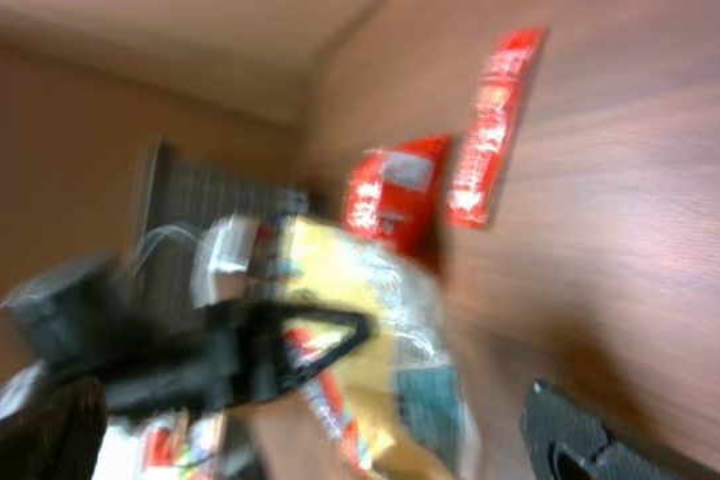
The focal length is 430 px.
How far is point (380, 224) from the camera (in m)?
0.405
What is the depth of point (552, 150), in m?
0.292
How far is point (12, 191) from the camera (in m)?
0.815
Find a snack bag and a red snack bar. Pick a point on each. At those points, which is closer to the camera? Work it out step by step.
Snack bag: at (394, 182), depth ≈ 41.1 cm
Red snack bar: at (483, 154), depth ≈ 34.5 cm
Comparison: 34.5 < 41.1
Closer: red snack bar
